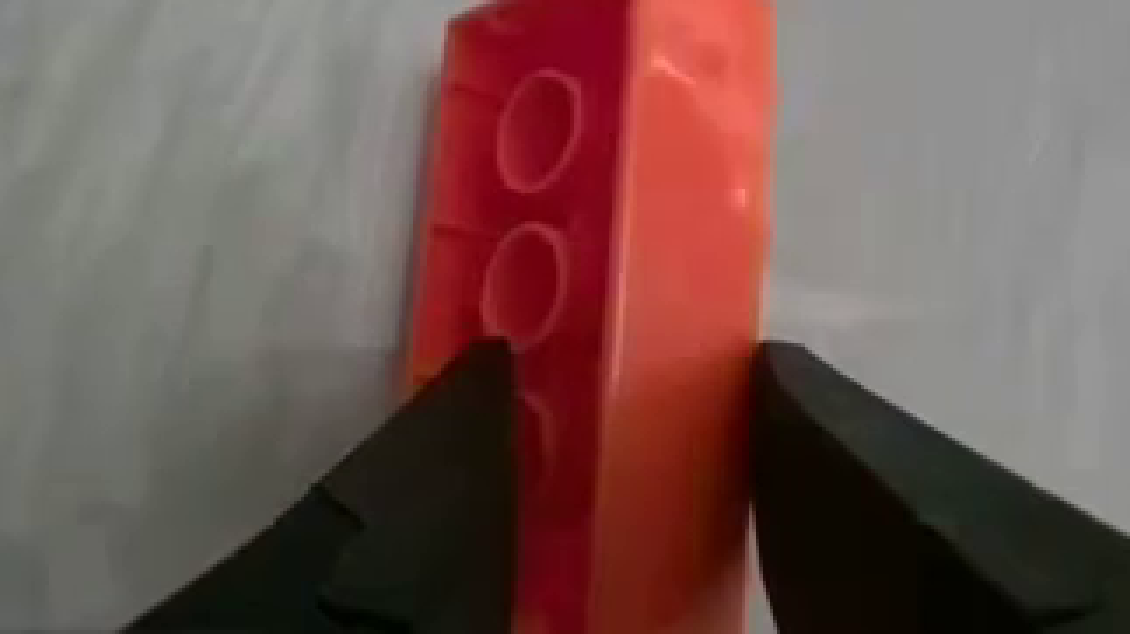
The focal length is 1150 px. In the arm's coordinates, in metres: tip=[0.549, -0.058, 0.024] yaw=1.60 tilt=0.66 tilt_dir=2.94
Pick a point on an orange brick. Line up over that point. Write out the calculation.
Orange brick: at (592, 348)
Where the gripper would land: (628, 402)
Error right in the image ≈ -0.007 m
Error up in the image ≈ 0.003 m
Image right, in the arm's axes = (cos(yaw), sin(yaw)) = (cos(1.60), sin(1.60)) = (-0.029, 1.000)
Image up, in the arm's axes = (-sin(yaw), cos(yaw)) = (-1.000, -0.029)
Move = error right × image right + error up × image up = -0.007 × (-0.029, 1.000) + 0.003 × (-1.000, -0.029) = (-0.003, -0.007) m
New position = tip + move = (0.549, -0.058) + (-0.003, -0.007) = (0.546, -0.065) m
Length of the move = √((-0.003)² + (-0.007)²) = 0.008 m
Lined up to begin with (within 0.02 m)? 0.008 < 0.02, so yes
